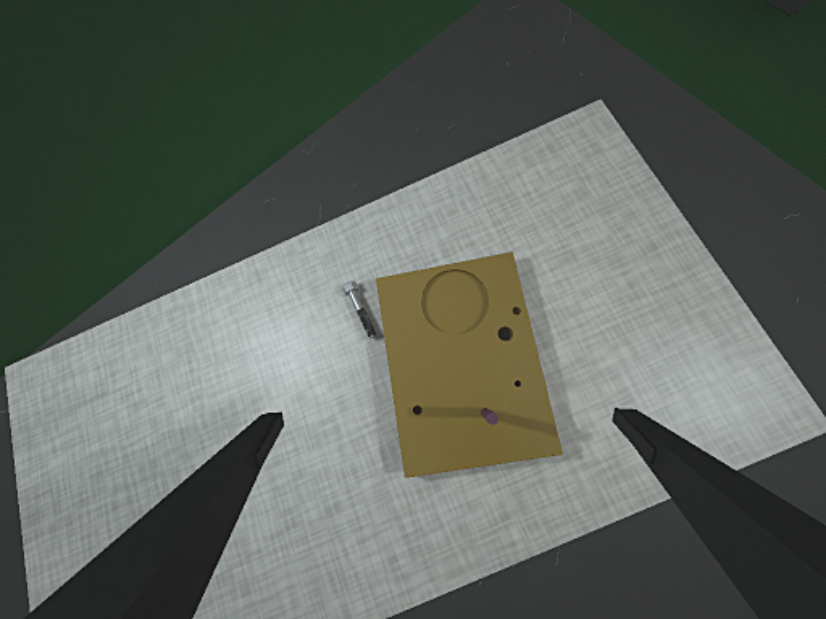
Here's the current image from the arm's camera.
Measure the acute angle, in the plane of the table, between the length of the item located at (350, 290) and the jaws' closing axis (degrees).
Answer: 64°.
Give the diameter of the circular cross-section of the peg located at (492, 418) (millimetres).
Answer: 7 millimeters.
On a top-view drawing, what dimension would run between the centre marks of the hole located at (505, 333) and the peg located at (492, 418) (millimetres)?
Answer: 63 millimeters.
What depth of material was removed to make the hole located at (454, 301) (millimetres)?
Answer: 5 millimeters.
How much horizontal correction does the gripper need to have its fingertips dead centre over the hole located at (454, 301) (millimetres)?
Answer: 78 millimeters.
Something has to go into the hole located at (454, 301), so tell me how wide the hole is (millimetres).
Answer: 55 millimeters.
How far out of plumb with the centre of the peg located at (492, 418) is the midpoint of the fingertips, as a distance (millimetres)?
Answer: 26 millimeters.
